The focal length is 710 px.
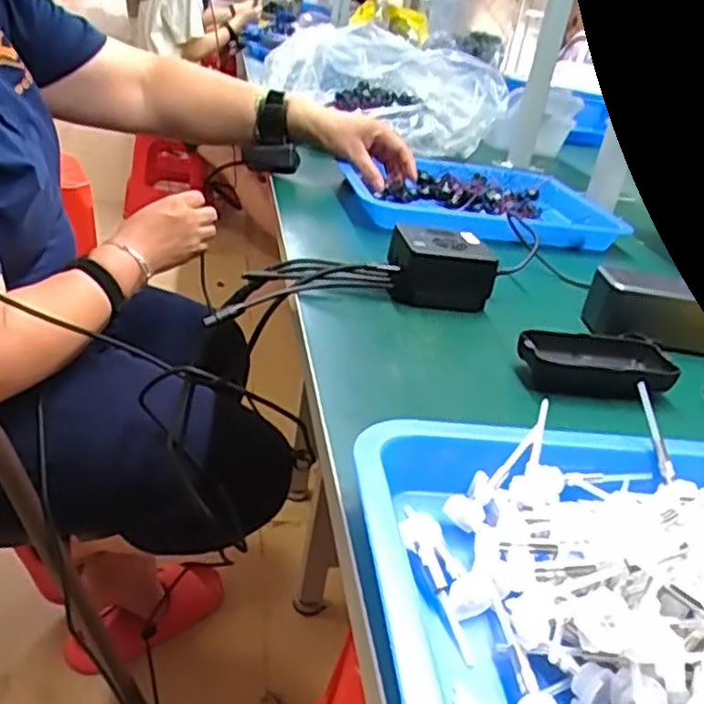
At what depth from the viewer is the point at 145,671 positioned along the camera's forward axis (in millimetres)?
1111

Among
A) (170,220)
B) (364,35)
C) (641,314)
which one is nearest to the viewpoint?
(641,314)

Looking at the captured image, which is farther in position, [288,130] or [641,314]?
[288,130]

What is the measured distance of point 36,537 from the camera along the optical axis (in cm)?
74.8

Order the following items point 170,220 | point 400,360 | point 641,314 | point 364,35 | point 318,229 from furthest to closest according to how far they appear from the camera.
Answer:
1. point 364,35
2. point 318,229
3. point 170,220
4. point 641,314
5. point 400,360

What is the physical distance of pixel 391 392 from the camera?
0.464m

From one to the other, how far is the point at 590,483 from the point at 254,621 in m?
0.992

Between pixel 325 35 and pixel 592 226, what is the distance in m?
0.615

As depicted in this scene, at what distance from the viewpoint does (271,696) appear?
1083 millimetres

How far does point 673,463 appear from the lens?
377 mm

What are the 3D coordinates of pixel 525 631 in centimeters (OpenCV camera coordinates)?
(6.7, 10.9, 27.5)

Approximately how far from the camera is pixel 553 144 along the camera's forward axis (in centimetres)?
137.8

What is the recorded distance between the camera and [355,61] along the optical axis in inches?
47.27

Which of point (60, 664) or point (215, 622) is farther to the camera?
point (215, 622)

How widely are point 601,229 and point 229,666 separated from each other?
867 mm

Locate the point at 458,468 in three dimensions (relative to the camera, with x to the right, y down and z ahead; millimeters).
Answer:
(56, 61, 370)

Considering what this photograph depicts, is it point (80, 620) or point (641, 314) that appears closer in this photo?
point (641, 314)

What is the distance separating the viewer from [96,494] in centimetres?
78.2

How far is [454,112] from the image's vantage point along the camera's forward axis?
42.23 inches

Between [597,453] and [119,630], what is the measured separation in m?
0.984

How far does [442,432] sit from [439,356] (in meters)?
0.162

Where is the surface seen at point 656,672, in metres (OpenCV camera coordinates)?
(0.108, 0.113, 0.250)

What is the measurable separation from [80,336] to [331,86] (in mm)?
728
